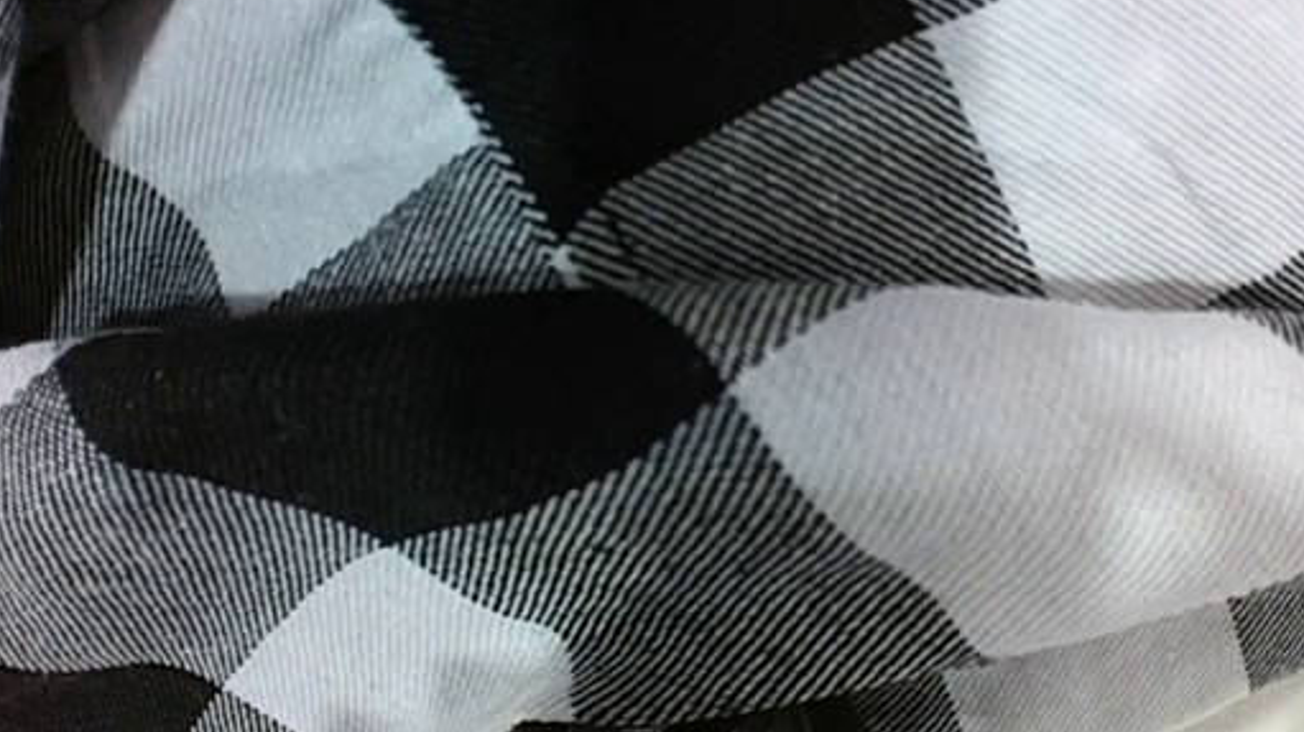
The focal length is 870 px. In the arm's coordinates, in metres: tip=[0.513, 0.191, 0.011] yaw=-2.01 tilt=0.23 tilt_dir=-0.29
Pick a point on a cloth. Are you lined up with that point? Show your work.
Cloth: at (659, 187)
Where the gripper would land: (688, 690)
Offset right in the picture ≈ -0.001 m
Offset up in the picture ≈ 0.059 m
Picture right, in the arm's axes = (cos(yaw), sin(yaw)) = (cos(-2.01), sin(-2.01)) = (-0.425, -0.905)
Picture up, in the arm's axes = (-sin(yaw), cos(yaw)) = (0.905, -0.425)
Move = offset right * picture right + offset up * picture up = -0.001 * (-0.425, -0.905) + 0.059 * (0.905, -0.425) = (0.054, -0.024) m
Goal = tip + move = (0.513, 0.191) + (0.054, -0.024) = (0.567, 0.167) m
Length of the move = sqrt(0.054^2 + (-0.024)^2) = 0.059 m
Lined up (within 0.02 m)? 0.059 >= 0.02, so no
